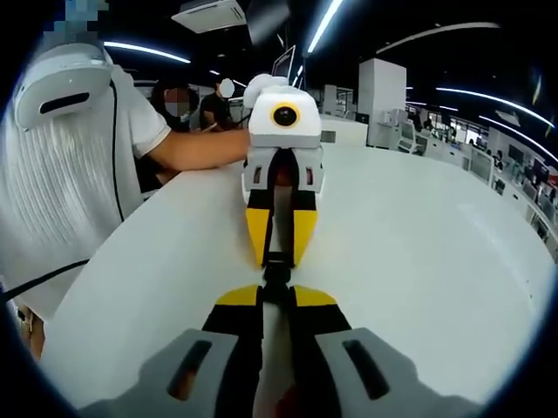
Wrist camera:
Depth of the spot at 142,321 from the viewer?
3.6in
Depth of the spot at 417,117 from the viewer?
136.6in
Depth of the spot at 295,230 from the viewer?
6.1in
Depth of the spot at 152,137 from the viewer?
12.0in
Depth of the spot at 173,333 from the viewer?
3.6in
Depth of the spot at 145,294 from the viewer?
4.4in
